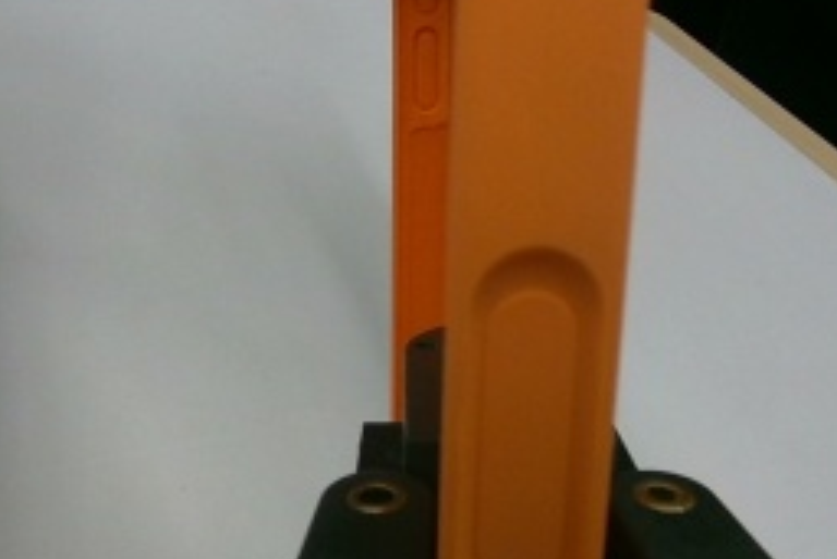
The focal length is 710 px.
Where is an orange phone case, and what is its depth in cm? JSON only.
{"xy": [550, 4], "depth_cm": 4.7}
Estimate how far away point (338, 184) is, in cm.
30.6
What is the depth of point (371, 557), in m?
0.068
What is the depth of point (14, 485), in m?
0.180
